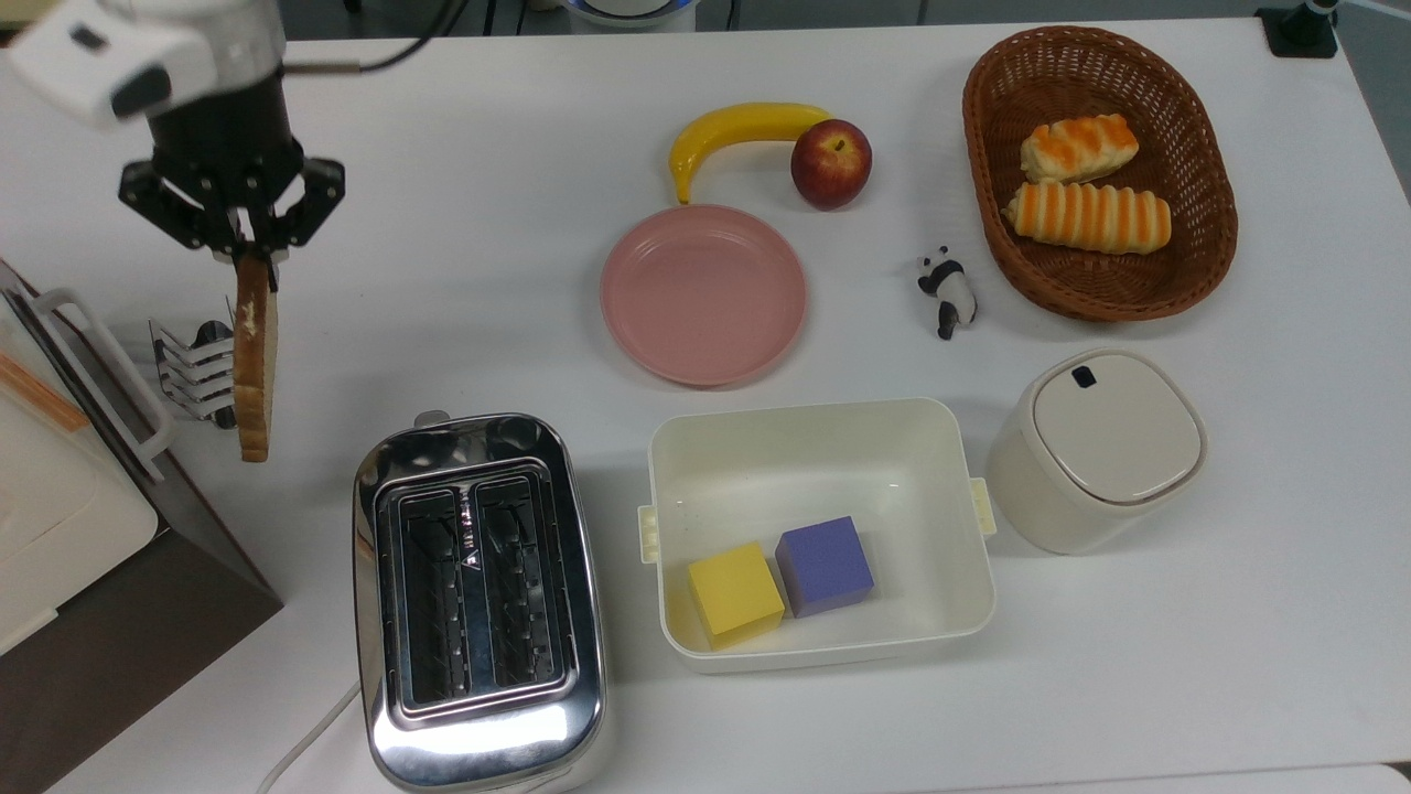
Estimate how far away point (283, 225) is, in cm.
63.6
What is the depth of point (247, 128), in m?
0.543
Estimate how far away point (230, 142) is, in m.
0.543
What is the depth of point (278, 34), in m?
0.526
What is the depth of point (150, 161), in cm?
58.1
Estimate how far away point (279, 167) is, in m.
0.592
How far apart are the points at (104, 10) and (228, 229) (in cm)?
16.5
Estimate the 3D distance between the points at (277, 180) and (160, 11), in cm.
13.8
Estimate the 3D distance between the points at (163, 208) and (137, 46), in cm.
14.9
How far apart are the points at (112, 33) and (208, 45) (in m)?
0.041
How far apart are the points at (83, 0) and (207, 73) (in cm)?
6.2
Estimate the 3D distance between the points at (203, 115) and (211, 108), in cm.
0.6
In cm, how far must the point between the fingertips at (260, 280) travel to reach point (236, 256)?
3.6
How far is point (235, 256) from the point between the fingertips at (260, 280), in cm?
3.6
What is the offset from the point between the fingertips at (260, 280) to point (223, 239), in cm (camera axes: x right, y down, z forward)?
-0.2, -2.0, -4.9
